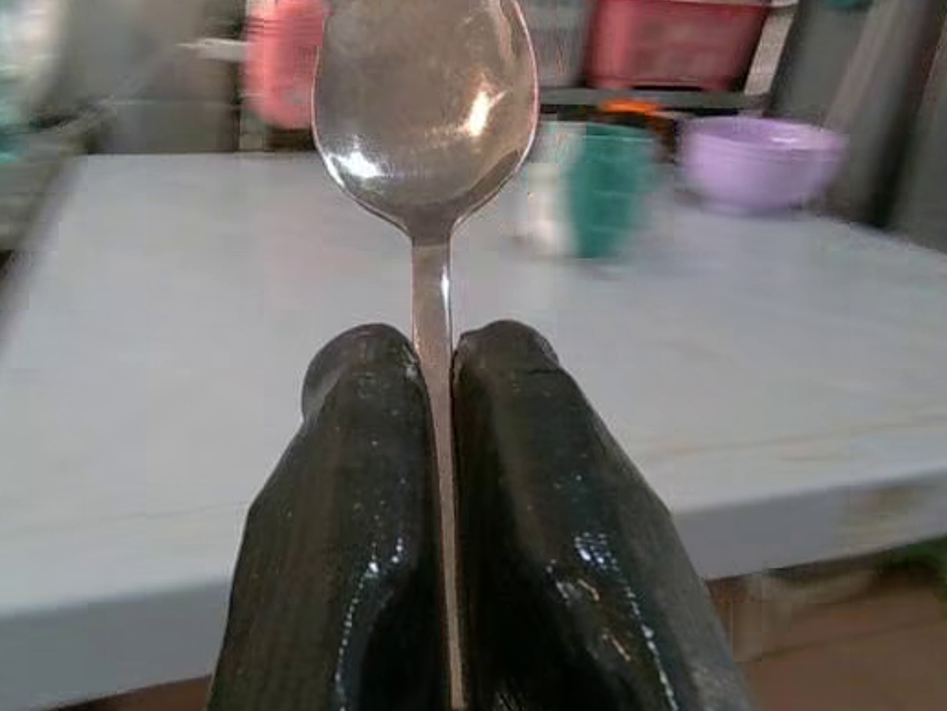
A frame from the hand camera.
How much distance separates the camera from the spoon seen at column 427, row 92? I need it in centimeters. I'd say 12 centimeters.
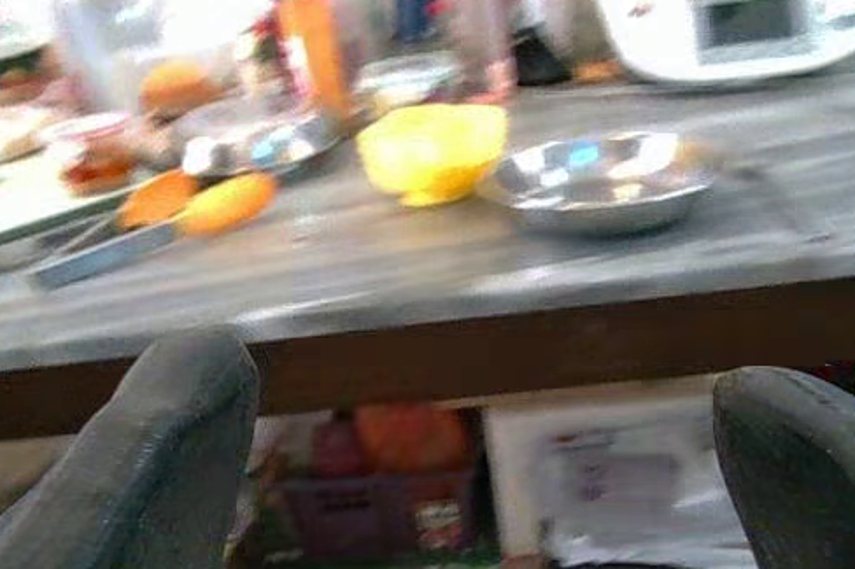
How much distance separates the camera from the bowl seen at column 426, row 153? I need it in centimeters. I'd say 51 centimeters.
